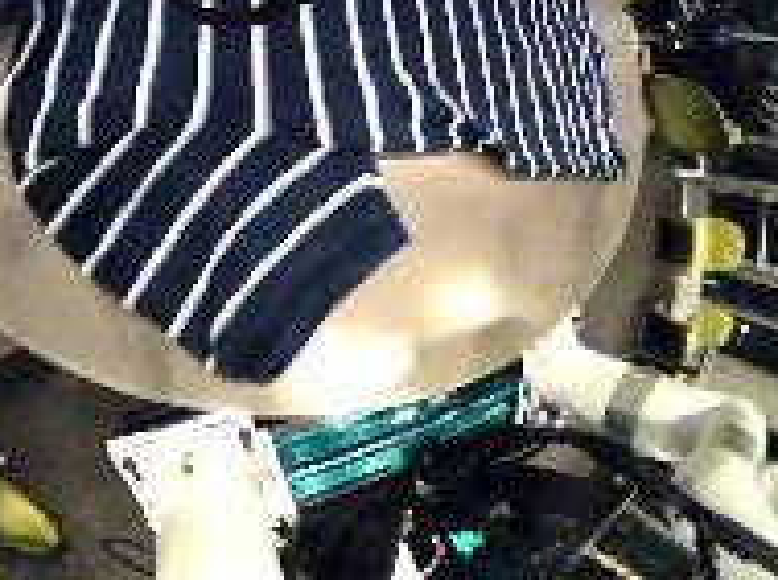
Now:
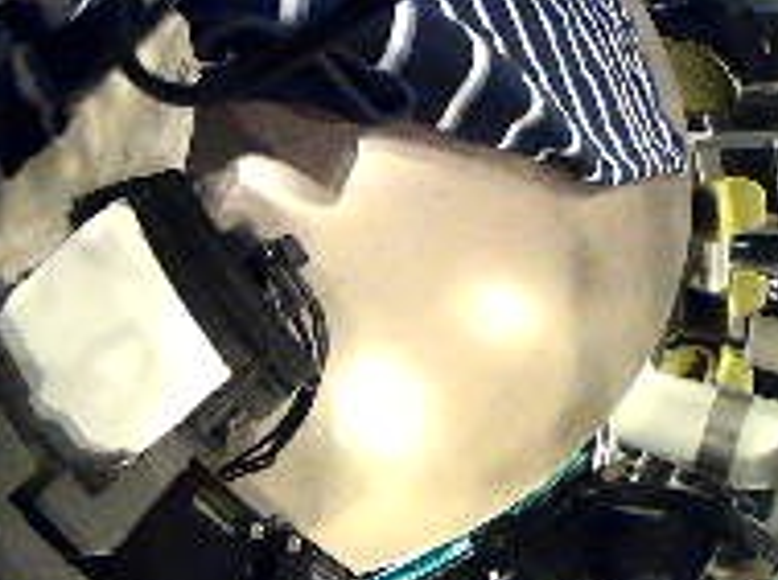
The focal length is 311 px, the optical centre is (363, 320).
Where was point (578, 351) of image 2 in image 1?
[489, 292]
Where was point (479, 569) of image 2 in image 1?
[403, 484]
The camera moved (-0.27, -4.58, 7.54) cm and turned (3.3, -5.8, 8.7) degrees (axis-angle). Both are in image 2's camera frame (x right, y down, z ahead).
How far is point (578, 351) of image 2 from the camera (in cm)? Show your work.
Same point in image 1: (489, 292)
Lens distortion: too large to triangulate
Depth ≈ 16.3 cm
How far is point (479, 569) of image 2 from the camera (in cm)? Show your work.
Same point in image 1: (403, 484)
Lens distortion: too large to triangulate
Depth ≈ 23.7 cm
